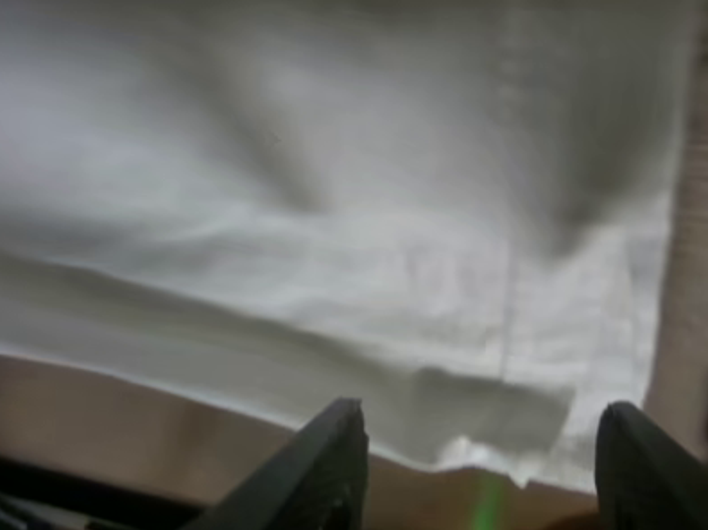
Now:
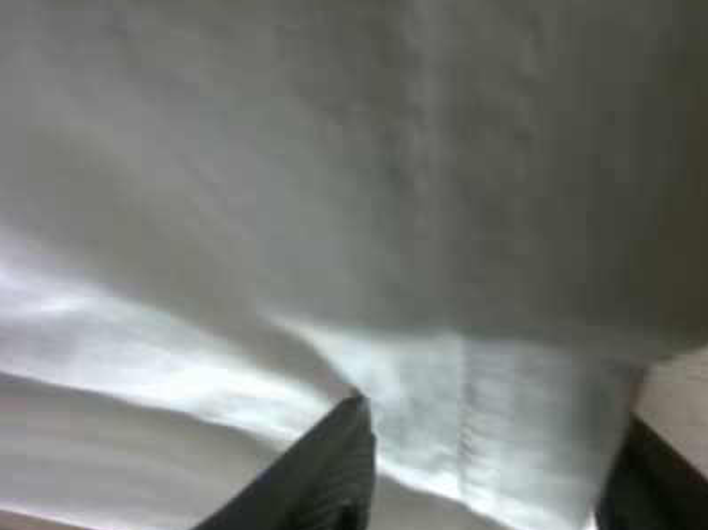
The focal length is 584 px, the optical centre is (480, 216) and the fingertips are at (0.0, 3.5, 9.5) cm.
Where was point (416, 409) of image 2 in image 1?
[469, 315]
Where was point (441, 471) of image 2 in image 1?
[484, 361]
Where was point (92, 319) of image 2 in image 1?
[230, 240]
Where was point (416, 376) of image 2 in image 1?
[472, 283]
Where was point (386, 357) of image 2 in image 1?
[451, 266]
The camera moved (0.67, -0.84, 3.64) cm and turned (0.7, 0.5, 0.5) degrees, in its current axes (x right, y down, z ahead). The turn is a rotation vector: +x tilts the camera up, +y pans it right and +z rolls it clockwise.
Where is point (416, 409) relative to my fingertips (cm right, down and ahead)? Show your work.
Same point in image 1: (469, 315)
Lens distortion: small
With the camera's turn undone = (469, 315) rotated by (-0.7, -0.5, -0.5) degrees = (465, 322)
Disparity in y = 322 - 409 = -87 px
Pixels from centre = 322 - 216 = 106 px
Depth = (focal length × move down - pixels from centre × move ahead) / disparity = (584 × (-0.84) - 106 × 3.64) / (-87) = (-490.56 - 385.84) / (-87) = -876.4 / (-87) = 10.1 cm
Right of the camera = (x - centre x) × depth / focal length = (416 - 480) × 10.1 / 584 = -1.1 cm
Down from the camera = (y - centre y) × depth / focal length = (409 - 216) × 10.1 / 584 = 3.3 cm
From the fingertips = (right, down, depth) - fingertips = (-1.1, 3.3, 10.1) - (0.0, 3.5, 9.5) = (-1.1, -0.2, 0.6) cm
Between the fingers? maybe
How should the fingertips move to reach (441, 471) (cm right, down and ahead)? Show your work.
Same point in image 1: (484, 361)
Lens distortion: small
With the camera's turn undone = (484, 361) rotated by (-0.7, -0.5, -0.5) degrees = (480, 369)
Disparity in y = 369 - 471 = -102 px
Pixels from centre = 369 - 216 = 153 px
Depth = (focal length × move down - pixels from centre × move ahead) / disparity = (584 × (-0.84) - 153 × 3.64) / (-102) = (-490.56 - 556.92) / (-102) = -1047.48 / (-102) = 10.3 cm
Right of the camera = (x - centre x) × depth / focal length = (441 - 480) × 10.3 / 584 = -0.7 cm
Down from the camera = (y - centre y) × depth / focal length = (471 - 216) × 10.3 / 584 = 4.5 cm
From the fingertips = (right, down, depth) - fingertips = (-0.7, 4.5, 10.3) - (0.0, 3.5, 9.5) = (-0.7, 1.0, 0.8) cm
Between the fingers? maybe
